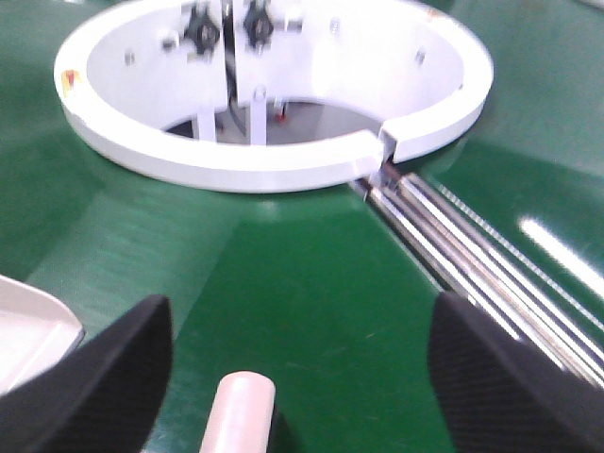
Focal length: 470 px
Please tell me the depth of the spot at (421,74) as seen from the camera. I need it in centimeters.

87 centimeters

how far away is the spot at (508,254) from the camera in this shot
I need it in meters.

0.49 meters

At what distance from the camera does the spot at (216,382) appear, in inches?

14 inches

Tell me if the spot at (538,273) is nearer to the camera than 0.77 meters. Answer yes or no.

yes

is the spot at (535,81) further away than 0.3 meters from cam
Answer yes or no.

yes

